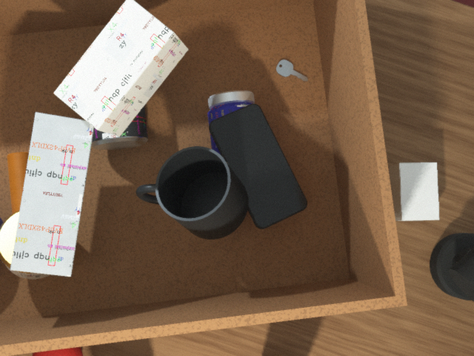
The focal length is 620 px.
### Estimate the real-world distance between the mug located at (199,193) and pixel (265,182).
roughly 0.081 metres

### So how far away from us is the key located at (289,70) in this picture?
roughly 0.838 metres

### Depth estimate for pixel (85,245), please.
roughly 0.815 metres

### What's the depth to pixel (212,124)?
roughly 0.757 metres

